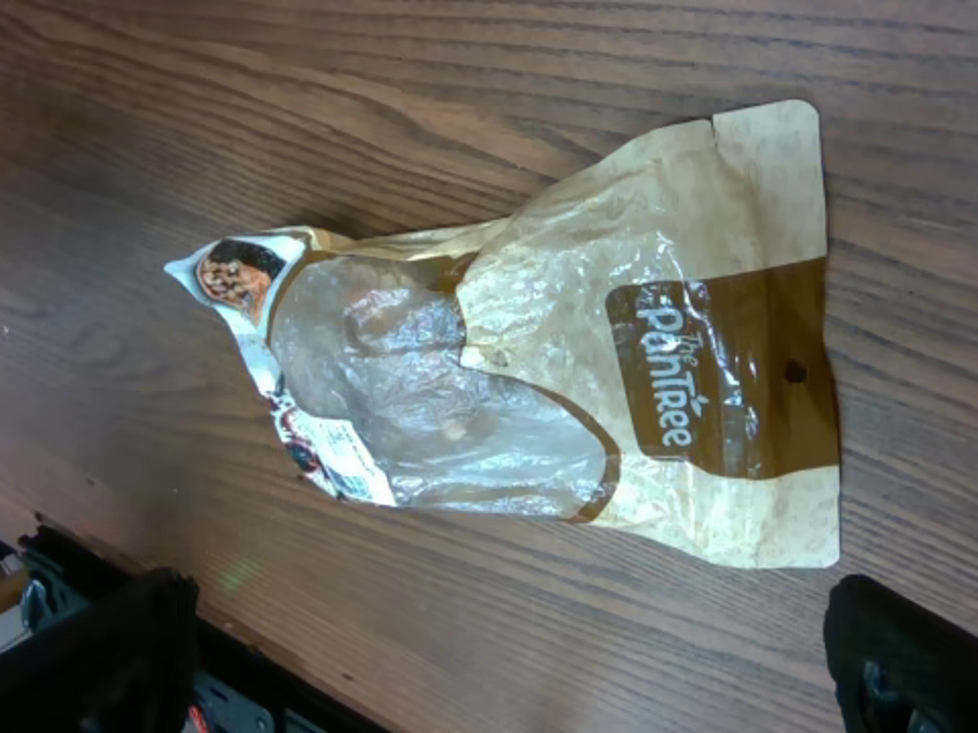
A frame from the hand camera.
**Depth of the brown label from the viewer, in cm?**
~19.8 cm

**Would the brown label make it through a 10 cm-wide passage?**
Yes

